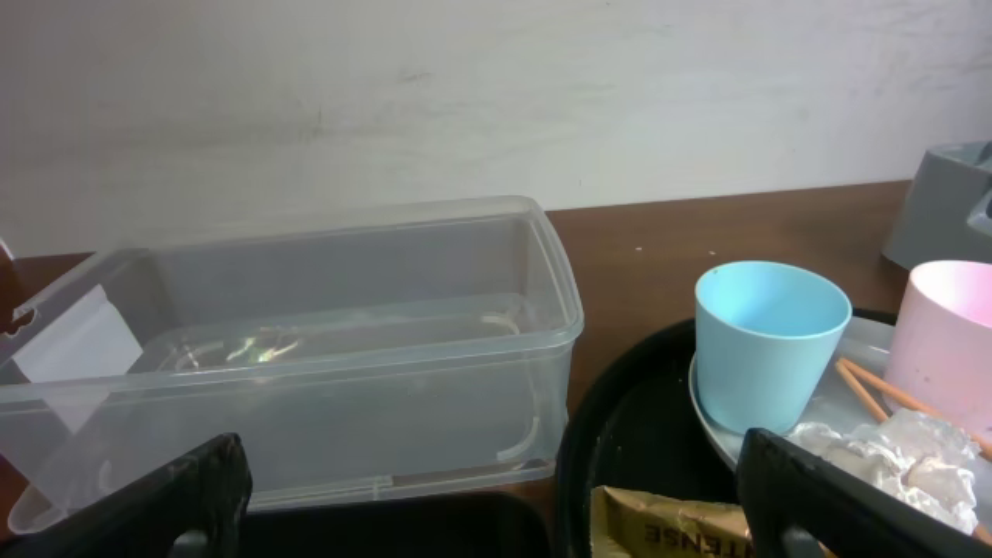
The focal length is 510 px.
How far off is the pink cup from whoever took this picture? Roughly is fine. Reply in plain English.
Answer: About 261 mm.
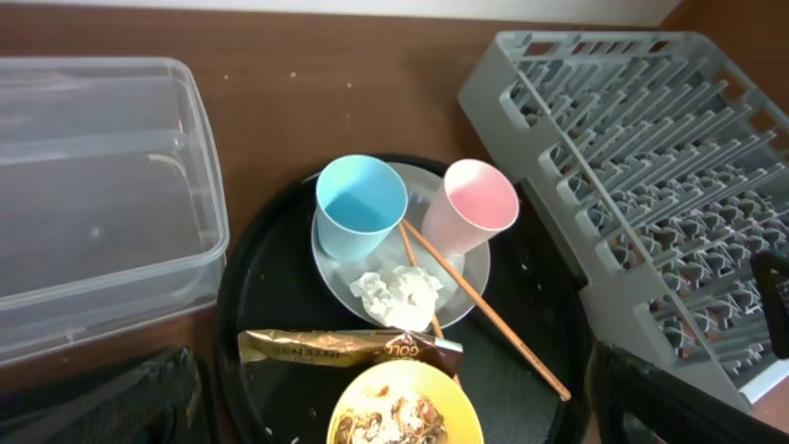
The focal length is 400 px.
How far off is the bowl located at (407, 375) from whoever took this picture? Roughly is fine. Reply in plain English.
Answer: About 329 mm.
